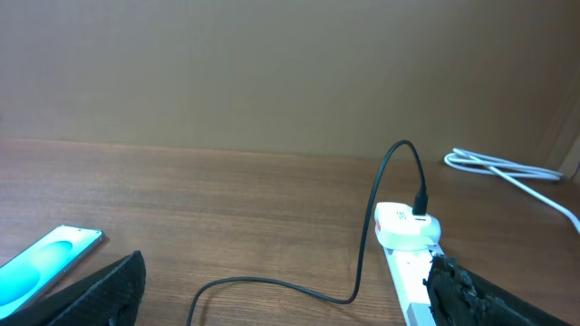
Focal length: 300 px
(1) Length of the straight line joining point <196, 104> and point <388, 115>? Report lengths in cm.
Solution: 39.7 centimetres
(2) Length of the straight line joining point <362, 265> and point <316, 50>? Report lengths in cm.
Solution: 39.3 centimetres
(3) Length of the straight line joining point <45, 307> and point <553, 99>? Report lengths in cm.
Solution: 77.7 centimetres
(4) Quick sanity check: point <199, 71> more than 30 centimetres out from the camera? (Y/N)
Solution: Y
(5) What's the depth to point <45, 307>? Report lengths in cm.
Solution: 6.0 centimetres
